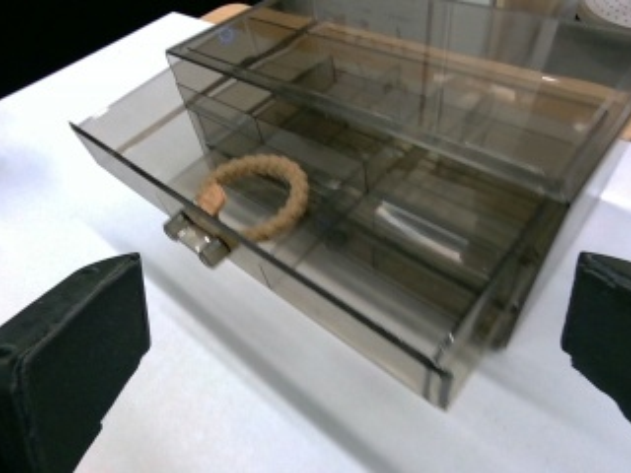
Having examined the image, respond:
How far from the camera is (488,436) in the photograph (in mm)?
189

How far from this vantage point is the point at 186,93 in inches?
10.27

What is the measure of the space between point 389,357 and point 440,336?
0.105m

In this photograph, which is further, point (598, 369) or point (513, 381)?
point (513, 381)

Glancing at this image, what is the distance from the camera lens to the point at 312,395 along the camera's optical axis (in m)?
0.212

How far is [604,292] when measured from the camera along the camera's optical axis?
0.258ft

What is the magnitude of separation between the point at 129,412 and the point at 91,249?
0.133 meters

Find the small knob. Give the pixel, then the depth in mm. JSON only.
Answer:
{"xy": [196, 239], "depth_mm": 177}

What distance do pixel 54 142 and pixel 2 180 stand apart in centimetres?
5.7

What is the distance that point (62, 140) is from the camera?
404 millimetres

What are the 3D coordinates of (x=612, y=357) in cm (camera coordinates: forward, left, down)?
(7.9, -5.5, 2.3)

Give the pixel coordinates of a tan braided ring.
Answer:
[255, 196]

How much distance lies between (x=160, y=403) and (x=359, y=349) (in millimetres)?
129

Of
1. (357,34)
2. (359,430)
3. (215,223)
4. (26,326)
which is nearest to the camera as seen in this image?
(26,326)

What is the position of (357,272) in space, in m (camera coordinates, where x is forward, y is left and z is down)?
(0.257, -0.025, 0.022)

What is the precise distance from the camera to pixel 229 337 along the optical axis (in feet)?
0.787

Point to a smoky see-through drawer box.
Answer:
(411, 138)

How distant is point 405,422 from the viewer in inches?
7.79

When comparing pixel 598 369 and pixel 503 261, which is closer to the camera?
pixel 598 369

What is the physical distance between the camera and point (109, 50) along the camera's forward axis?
53.2 cm
